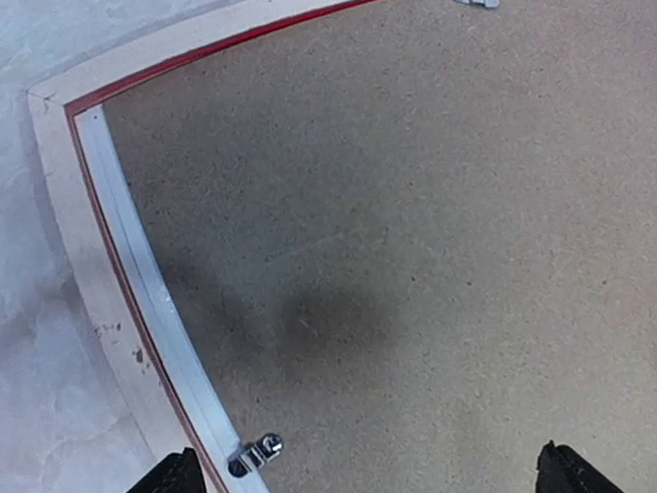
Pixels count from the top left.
(1) Camera distance of the point at (128, 245)? Use cm. No need to be exact. Don't use digits.
Solution: Seventeen centimetres.
(2) The point at (159, 174) is how far from the point at (418, 144)? Use cm. No need to be exact. Don't use digits.
Solution: Ten centimetres.
(3) Less than 40 centimetres between the lens and the point at (250, 82)? Write 1 for yes and 0 for no.
Solution: 1
